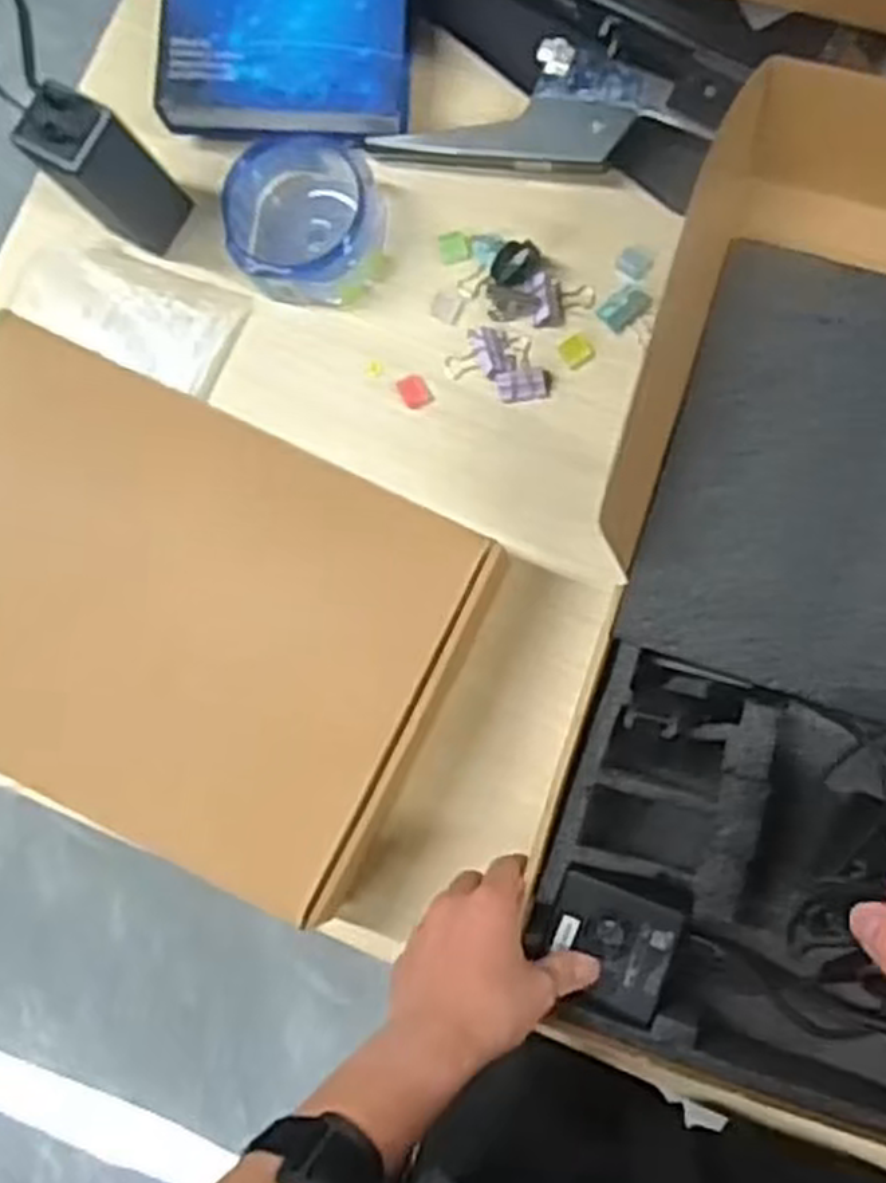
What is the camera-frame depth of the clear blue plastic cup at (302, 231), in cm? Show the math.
Opposite edges: (302, 134), (303, 306)
True size across the line of sight ~ 12.0 cm
Size in the image = sqrt((303 - 302)**2 + (306 - 134)**2) = 172 px
Focal length ~ 1070 px
Depth = focal length * true size / size in the image = 1070 * 12.0 / 172 = 74.7 cm
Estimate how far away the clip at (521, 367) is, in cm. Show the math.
Opposite edges: (508, 335), (508, 404)
True size across the line of sight ~ 4.8 cm
Size in the image = 404 - 335 = 69 px
Depth = focal length * true size / size in the image = 1070 * 4.8 / 69 = 74.4 cm
